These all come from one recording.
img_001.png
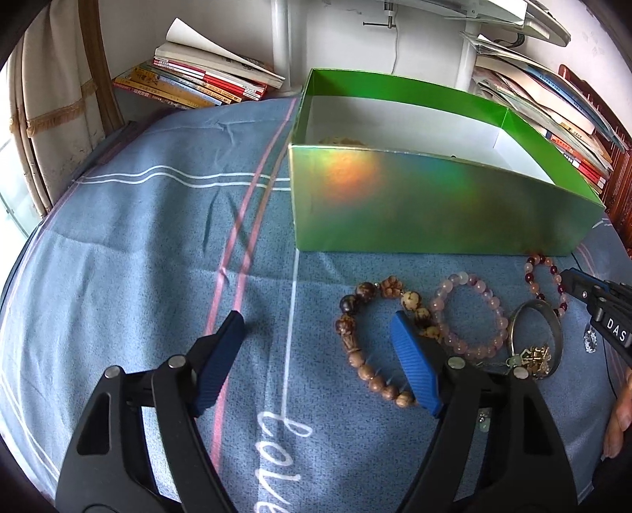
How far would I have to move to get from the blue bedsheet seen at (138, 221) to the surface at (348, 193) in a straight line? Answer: 17.6 centimetres
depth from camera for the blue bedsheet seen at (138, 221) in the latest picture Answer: 16.7 centimetres
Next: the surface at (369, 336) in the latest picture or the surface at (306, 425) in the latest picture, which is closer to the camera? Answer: the surface at (306, 425) in the latest picture
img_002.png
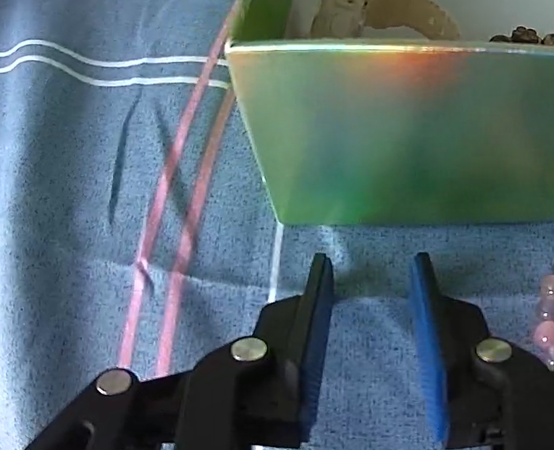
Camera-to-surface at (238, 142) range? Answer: 16.5 centimetres
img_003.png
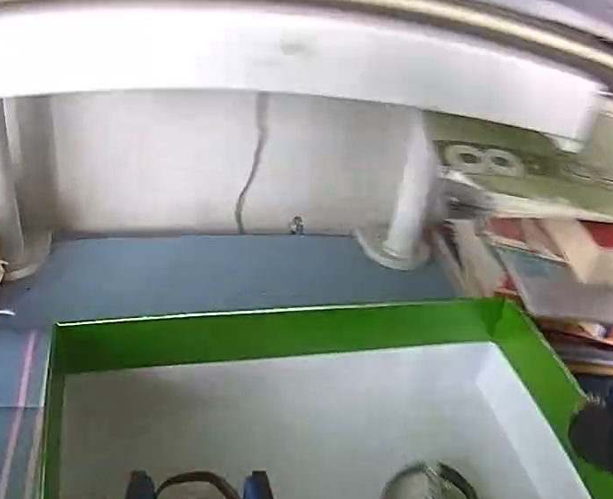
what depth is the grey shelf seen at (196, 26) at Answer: 15.2 centimetres
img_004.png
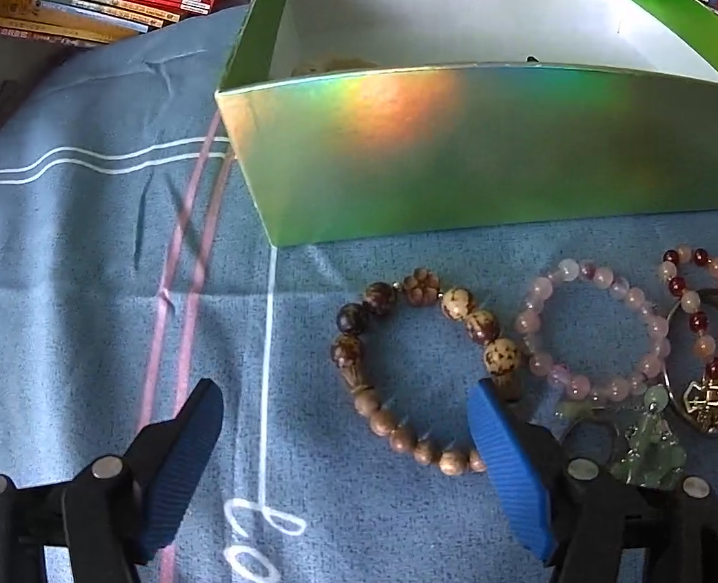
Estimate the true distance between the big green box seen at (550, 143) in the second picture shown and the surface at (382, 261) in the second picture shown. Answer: 6.1 centimetres
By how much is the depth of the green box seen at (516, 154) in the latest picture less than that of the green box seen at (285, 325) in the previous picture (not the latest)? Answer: 15.8 centimetres
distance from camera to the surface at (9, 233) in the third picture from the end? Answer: 15.7 centimetres
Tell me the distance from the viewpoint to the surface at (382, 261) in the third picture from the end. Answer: 13.3 centimetres
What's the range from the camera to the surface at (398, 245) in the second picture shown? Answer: 13.5 centimetres
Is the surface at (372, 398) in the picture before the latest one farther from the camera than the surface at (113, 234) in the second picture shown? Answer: yep
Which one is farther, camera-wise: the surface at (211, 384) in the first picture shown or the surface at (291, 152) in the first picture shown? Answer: the surface at (291, 152) in the first picture shown
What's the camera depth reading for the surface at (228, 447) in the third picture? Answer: 28.5 centimetres
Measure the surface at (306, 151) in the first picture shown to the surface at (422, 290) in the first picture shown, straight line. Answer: 10.1 centimetres
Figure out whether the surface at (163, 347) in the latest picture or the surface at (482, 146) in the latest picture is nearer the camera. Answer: the surface at (482, 146) in the latest picture
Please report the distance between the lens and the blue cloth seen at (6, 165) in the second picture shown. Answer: 17.6 centimetres
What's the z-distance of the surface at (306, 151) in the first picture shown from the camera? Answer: 9.5 centimetres
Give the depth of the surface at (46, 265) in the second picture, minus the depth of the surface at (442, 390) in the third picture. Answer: -20.1 centimetres
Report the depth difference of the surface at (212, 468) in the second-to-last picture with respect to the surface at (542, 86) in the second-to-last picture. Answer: 8.3 centimetres
